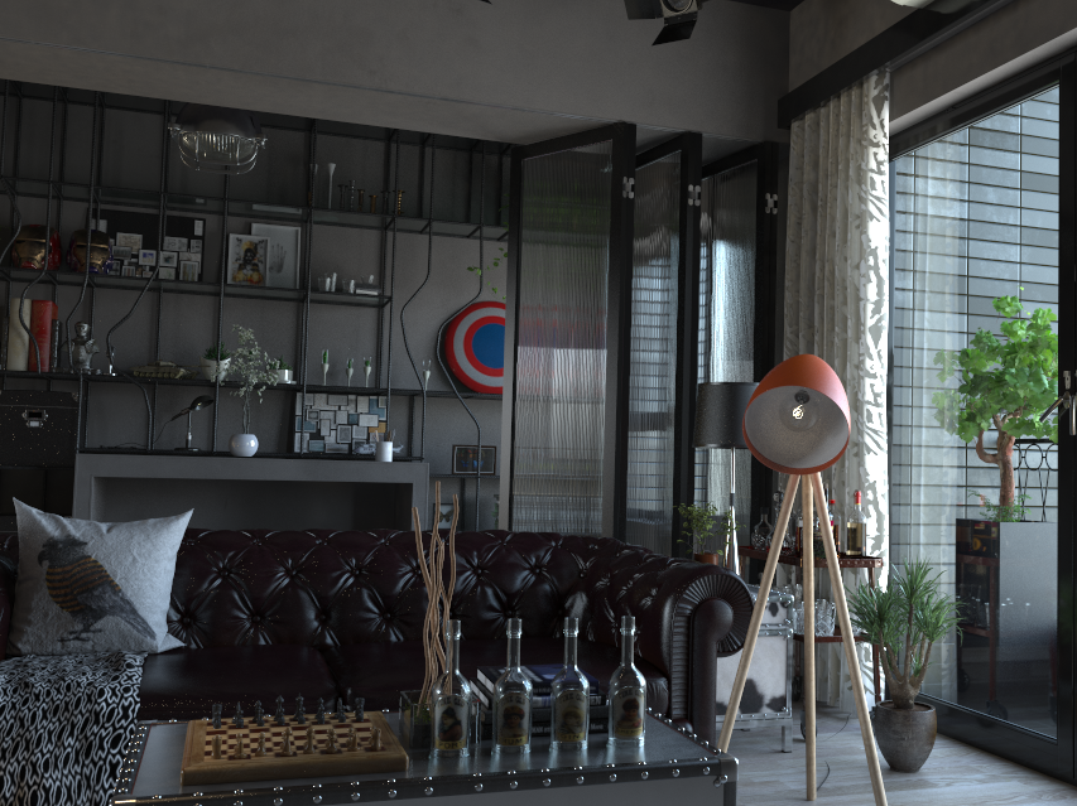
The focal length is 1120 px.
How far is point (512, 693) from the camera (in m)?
2.41
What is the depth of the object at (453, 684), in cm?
240.9
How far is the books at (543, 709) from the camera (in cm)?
271.6
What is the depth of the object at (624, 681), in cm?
254.5
